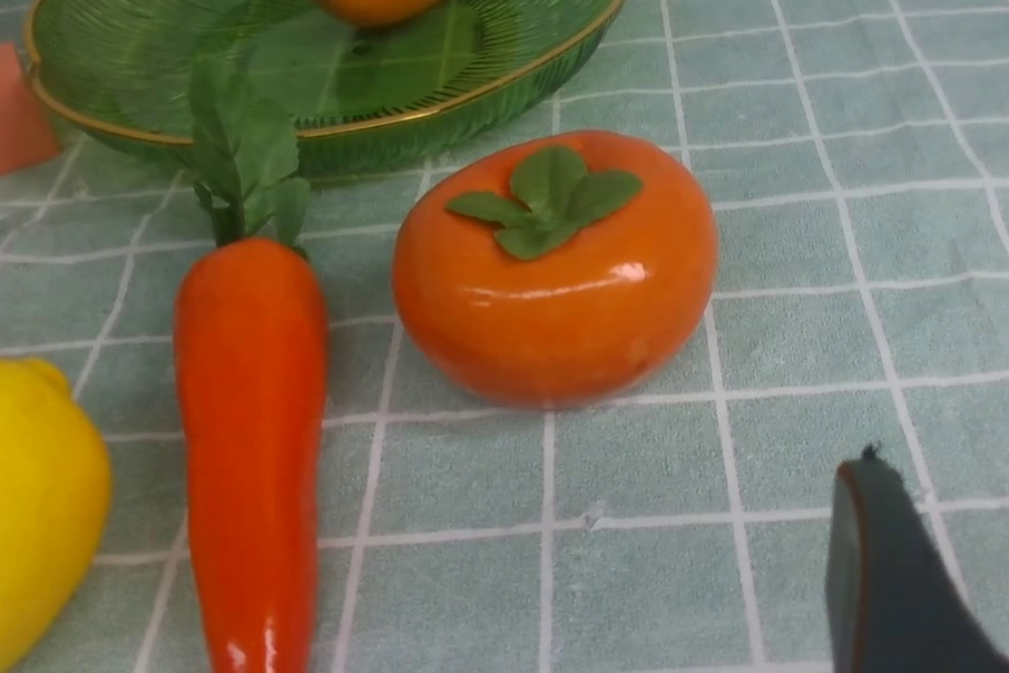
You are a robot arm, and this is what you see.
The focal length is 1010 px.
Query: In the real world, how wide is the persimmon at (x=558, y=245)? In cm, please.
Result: I'd put it at 8.7 cm.
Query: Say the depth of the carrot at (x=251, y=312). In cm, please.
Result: Close to 26.9 cm.
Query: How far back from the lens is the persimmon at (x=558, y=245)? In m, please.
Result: The camera is 0.249 m from the persimmon at (x=558, y=245).
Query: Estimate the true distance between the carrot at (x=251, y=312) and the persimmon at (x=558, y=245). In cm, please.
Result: About 8.6 cm apart.
